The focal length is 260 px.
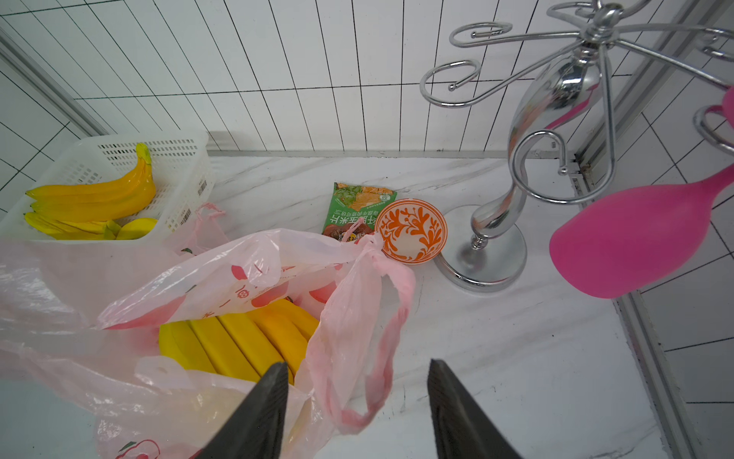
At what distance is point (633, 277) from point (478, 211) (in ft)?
0.568

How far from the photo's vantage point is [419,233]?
17.73 inches

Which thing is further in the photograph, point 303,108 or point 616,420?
point 303,108

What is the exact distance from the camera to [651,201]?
0.675 feet

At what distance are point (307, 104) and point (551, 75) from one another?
449mm

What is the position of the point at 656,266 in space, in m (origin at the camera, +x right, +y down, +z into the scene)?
(0.256, 0.029, 0.219)

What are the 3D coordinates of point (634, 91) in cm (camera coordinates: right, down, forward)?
(45.4, -20.9, 41.9)

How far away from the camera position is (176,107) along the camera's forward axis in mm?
607

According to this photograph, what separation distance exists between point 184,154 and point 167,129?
15.9 centimetres

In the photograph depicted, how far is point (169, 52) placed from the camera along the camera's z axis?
1.669 feet

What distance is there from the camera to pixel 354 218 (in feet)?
1.543

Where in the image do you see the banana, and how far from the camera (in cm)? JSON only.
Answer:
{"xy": [237, 341], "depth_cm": 32.8}

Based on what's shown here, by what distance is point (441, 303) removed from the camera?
40.2cm

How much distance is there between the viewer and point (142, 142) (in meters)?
0.568

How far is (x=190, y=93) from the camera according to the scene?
22.61 inches

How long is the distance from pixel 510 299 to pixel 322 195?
1.254ft

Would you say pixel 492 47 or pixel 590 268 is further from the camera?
pixel 492 47

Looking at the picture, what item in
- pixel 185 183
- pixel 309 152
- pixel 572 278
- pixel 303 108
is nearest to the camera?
pixel 572 278
